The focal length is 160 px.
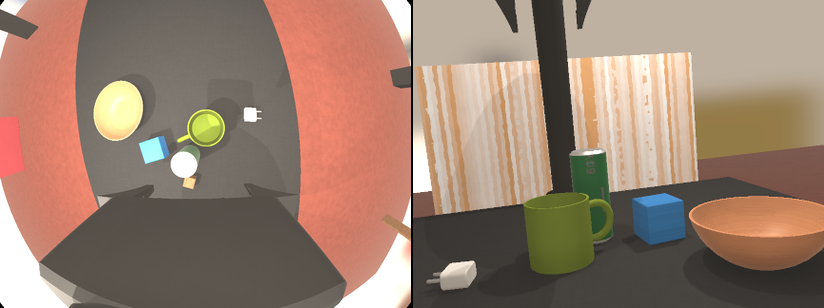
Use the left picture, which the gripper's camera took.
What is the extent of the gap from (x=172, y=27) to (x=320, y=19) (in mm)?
1613

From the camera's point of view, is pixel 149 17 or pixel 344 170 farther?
pixel 344 170

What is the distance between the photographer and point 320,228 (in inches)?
46.68

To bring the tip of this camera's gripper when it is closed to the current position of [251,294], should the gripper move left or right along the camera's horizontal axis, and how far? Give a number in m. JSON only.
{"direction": "right", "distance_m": 0.017}

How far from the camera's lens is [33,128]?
1045mm

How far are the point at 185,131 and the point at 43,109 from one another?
183.5 cm

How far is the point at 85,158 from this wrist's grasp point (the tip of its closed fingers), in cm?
51.4

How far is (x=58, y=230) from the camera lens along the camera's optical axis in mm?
1257

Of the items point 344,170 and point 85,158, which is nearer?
point 85,158

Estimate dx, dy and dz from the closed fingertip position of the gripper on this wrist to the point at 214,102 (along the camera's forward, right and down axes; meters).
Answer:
(0.277, 0.032, -0.169)

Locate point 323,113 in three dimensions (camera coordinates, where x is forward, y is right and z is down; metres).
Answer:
(1.009, 0.963, -0.329)

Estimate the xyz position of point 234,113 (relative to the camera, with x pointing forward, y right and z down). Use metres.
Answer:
(0.415, 0.078, -0.110)

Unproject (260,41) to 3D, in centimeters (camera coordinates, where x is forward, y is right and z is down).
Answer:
(37.6, 16.6, -34.4)

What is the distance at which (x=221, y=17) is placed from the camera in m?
0.364

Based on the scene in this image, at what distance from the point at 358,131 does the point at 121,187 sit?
1902 millimetres

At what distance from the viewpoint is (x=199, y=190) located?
452 mm

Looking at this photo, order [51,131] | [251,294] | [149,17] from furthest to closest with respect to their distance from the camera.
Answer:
[51,131] > [149,17] > [251,294]

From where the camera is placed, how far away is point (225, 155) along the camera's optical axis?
0.434 m

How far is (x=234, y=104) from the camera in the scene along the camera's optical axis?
41.1 cm

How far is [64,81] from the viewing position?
0.973m

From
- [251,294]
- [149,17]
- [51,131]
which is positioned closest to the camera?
[251,294]

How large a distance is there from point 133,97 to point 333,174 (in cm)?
156.8

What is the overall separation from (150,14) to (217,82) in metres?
0.350

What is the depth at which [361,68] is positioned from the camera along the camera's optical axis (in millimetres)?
904

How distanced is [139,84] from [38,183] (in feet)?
6.985

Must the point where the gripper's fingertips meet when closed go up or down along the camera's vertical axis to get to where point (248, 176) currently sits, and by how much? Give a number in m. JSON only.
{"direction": "down", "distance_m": 0.034}
